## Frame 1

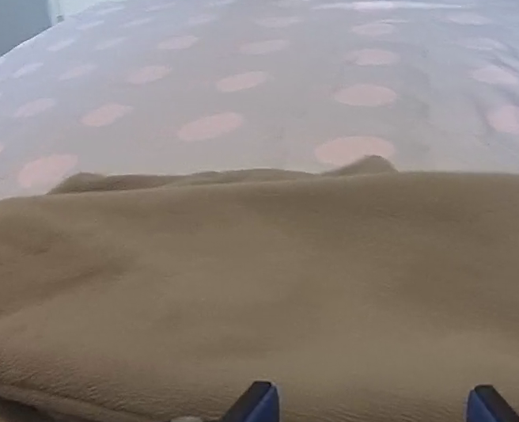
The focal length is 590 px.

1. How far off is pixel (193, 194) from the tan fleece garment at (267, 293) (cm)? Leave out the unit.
8.8
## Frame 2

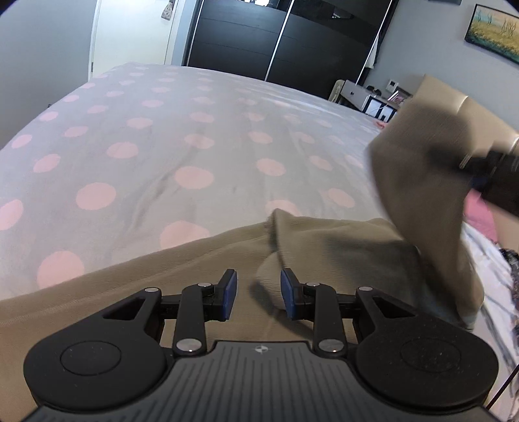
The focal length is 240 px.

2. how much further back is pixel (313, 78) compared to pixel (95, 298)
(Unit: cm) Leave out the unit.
186.0
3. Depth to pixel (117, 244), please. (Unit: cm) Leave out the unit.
29.2
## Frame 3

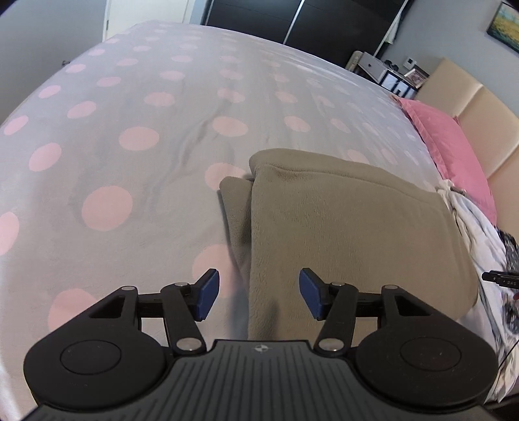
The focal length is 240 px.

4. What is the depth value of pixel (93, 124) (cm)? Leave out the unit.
35.9
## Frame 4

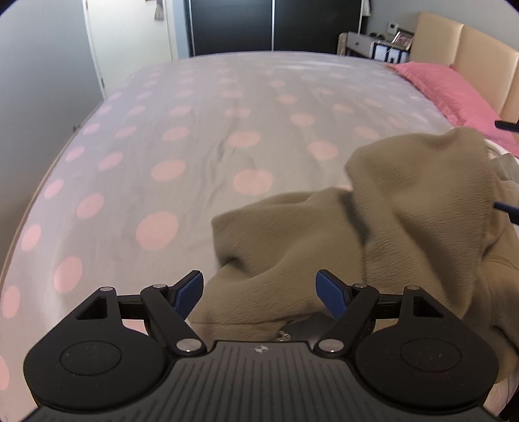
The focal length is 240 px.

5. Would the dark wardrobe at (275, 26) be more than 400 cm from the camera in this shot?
no
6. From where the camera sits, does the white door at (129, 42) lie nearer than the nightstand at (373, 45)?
no
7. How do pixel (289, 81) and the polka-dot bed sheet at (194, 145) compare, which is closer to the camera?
polka-dot bed sheet at (194, 145)
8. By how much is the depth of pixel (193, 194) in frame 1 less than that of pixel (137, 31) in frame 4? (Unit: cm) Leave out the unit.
117.4
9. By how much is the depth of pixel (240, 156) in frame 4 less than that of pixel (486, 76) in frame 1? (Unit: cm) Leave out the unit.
20.2
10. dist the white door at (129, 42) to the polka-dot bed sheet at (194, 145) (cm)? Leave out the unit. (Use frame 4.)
211.1
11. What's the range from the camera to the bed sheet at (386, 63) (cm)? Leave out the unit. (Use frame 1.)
77.0
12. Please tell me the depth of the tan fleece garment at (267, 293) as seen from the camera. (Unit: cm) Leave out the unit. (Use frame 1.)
29.0
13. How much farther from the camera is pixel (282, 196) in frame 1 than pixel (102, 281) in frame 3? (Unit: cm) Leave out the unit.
11.5
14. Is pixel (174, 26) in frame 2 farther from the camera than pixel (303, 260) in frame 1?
yes
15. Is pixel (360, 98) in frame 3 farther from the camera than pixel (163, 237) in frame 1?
yes
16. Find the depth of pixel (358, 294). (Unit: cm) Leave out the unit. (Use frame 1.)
28.6
